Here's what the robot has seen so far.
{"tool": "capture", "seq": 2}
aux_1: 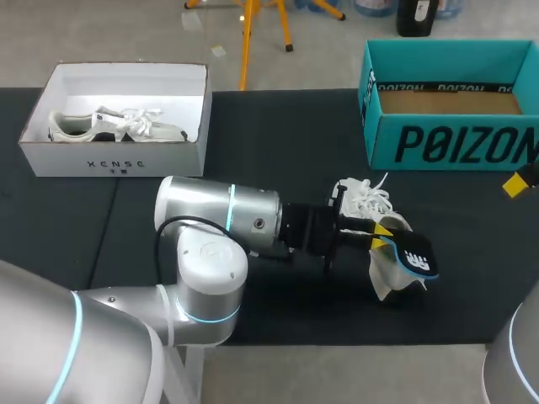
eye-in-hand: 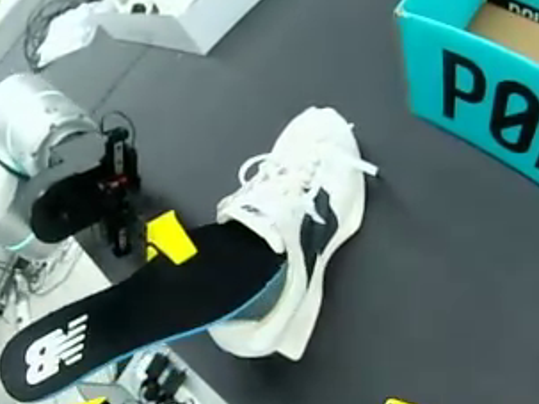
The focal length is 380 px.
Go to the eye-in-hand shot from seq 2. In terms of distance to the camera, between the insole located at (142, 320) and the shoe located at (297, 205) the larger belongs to the shoe.
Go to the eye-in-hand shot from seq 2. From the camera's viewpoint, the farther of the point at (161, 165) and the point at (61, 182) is the point at (161, 165).
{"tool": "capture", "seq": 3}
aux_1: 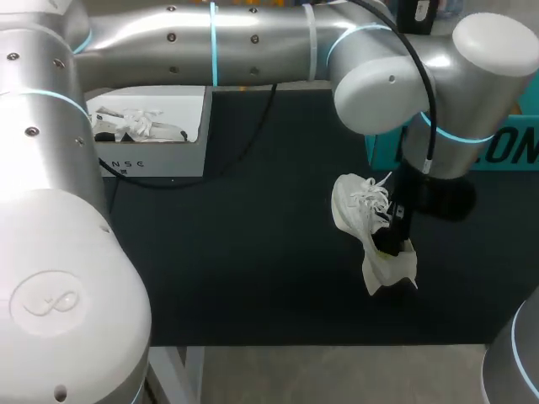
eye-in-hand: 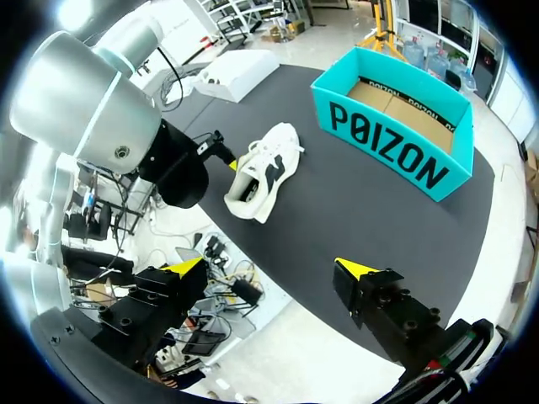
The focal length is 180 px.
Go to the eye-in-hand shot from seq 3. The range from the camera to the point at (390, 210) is 35 cm.
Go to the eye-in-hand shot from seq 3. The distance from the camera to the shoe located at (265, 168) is 40 cm.
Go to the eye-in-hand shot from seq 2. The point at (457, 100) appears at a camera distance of 36 cm.
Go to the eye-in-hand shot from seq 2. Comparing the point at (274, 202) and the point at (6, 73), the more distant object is the point at (6, 73).
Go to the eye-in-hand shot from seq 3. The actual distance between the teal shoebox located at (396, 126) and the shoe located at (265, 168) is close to 30 cm.
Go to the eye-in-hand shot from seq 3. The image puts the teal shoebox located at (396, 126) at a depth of 26 cm.
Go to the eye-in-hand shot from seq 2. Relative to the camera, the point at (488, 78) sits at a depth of 30 cm.
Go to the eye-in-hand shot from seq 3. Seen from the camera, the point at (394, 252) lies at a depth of 32 cm.
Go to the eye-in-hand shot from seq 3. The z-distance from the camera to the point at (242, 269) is 111 cm.
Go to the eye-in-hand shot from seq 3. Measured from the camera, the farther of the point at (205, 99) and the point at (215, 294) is the point at (215, 294).
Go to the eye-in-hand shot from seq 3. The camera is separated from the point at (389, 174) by 38 cm.
